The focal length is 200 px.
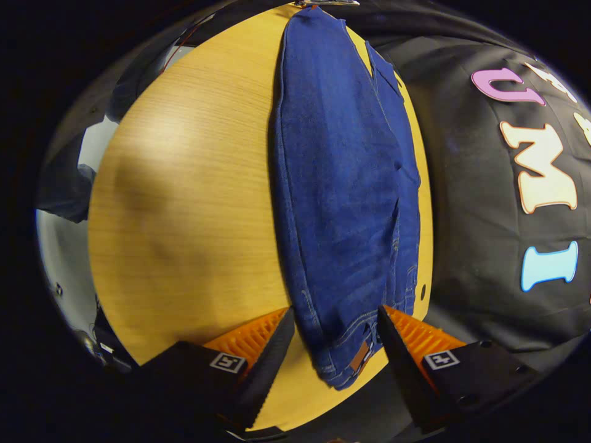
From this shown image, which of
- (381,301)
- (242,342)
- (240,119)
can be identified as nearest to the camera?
(242,342)

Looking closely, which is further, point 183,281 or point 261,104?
point 261,104

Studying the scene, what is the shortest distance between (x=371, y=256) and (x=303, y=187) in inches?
4.90

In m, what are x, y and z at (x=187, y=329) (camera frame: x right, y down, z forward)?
(-0.066, 0.067, 0.083)

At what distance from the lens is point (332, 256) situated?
16.0cm

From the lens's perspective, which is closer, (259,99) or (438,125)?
(259,99)

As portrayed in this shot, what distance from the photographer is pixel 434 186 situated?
53.8cm

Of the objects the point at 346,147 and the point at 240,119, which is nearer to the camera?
the point at 240,119

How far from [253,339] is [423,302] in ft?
2.069

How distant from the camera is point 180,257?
90 millimetres

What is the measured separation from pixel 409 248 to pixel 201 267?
1.136 feet

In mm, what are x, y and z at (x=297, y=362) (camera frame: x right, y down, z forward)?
(-7, 140, 133)

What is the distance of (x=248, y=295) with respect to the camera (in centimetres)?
11.5

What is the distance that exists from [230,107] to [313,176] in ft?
0.287

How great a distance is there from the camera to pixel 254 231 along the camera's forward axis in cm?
12.2

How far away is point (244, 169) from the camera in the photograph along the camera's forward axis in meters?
0.117

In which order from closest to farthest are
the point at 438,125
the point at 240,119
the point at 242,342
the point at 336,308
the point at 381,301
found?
the point at 242,342 → the point at 240,119 → the point at 336,308 → the point at 381,301 → the point at 438,125

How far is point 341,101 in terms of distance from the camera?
18.1cm

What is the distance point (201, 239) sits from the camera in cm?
9.9

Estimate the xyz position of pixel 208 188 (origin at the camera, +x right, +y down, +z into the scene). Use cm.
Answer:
(-5.0, -2.1, 10.2)

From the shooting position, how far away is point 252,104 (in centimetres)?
11.8

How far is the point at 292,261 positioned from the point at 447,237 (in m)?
0.634

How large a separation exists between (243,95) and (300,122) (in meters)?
0.053
